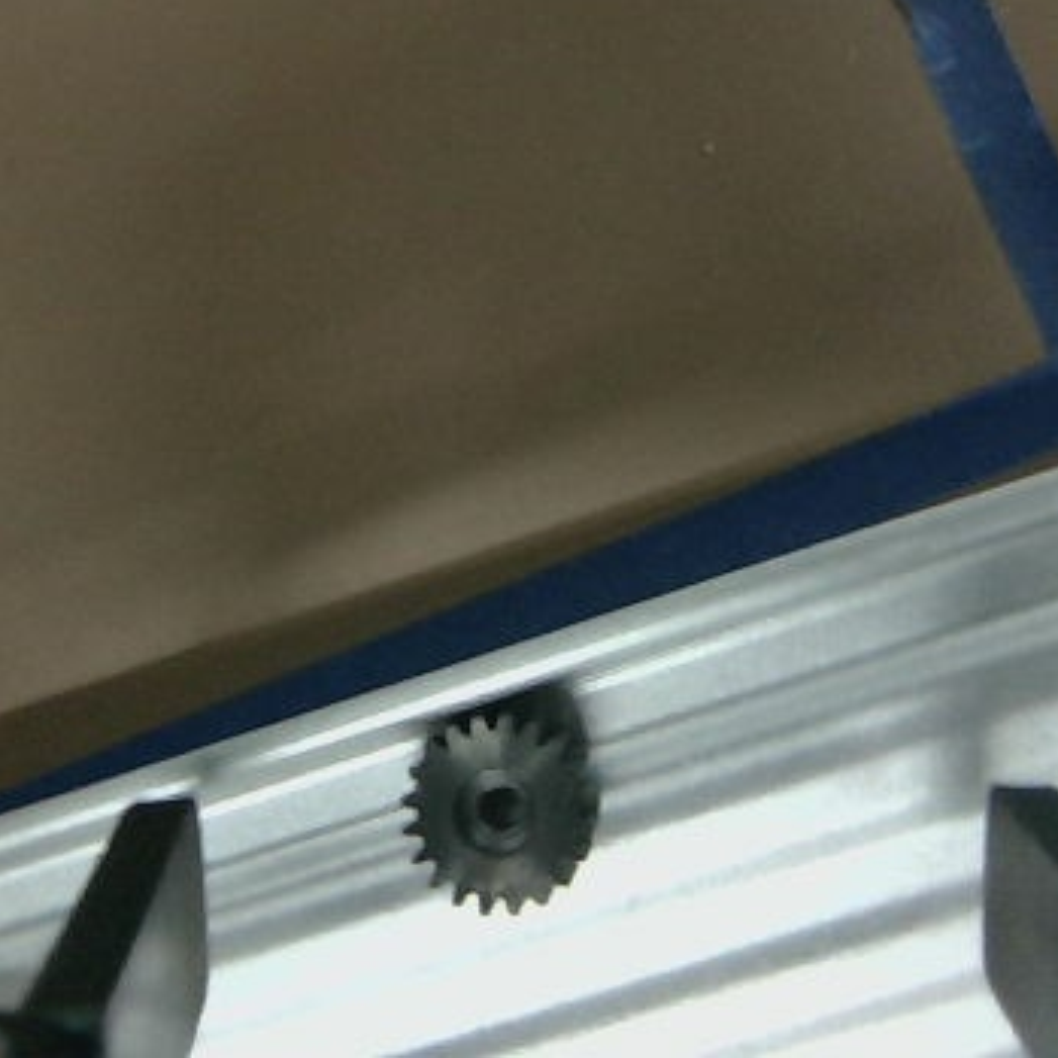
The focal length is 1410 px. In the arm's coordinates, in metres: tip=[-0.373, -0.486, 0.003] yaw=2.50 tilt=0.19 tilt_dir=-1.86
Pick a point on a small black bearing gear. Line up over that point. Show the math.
Small black bearing gear: at (507, 786)
Spot straight below the gripper: (585, 838)
Gap right in the image ≈ -0.008 m
Gap up in the image ≈ 0.006 m
Image right, in the arm's axes = (cos(yaw), sin(yaw)) = (cos(2.50), sin(2.50)) = (-0.801, 0.598)
Image up, in the arm's axes = (-sin(yaw), cos(yaw)) = (-0.598, -0.801)
Move = gap right × image right + gap up × image up = -0.008 × (-0.801, 0.598) + 0.006 × (-0.598, -0.801) = (0.003, -0.010) m
Goal = tip + move = (-0.373, -0.486) + (0.003, -0.010) = (-0.370, -0.496) m
Distance to move = √(0.003² + (-0.010)²) = 0.010 m
Lined up already (within 0.02 m)? 0.010 < 0.02, so yes
